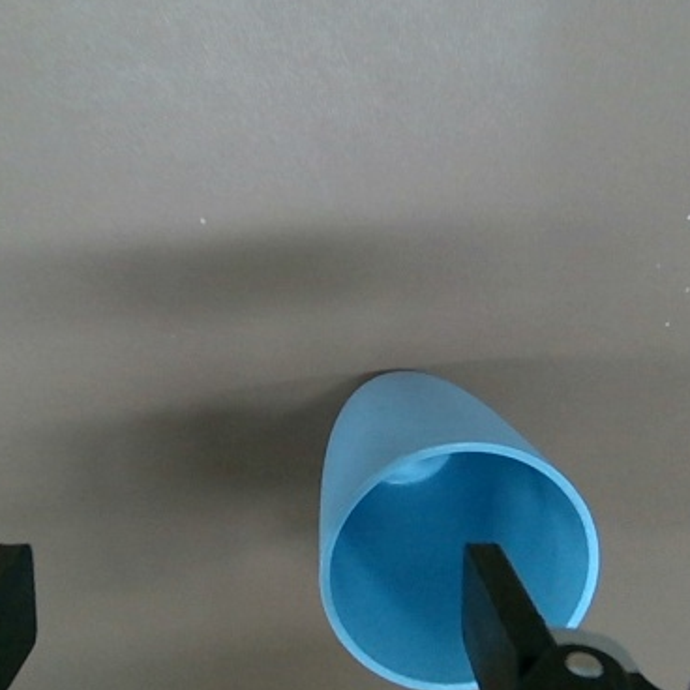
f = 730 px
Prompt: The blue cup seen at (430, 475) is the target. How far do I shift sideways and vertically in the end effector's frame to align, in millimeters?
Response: Right: 66 mm; down: 29 mm.

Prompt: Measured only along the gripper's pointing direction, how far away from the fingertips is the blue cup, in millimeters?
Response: 136 mm.

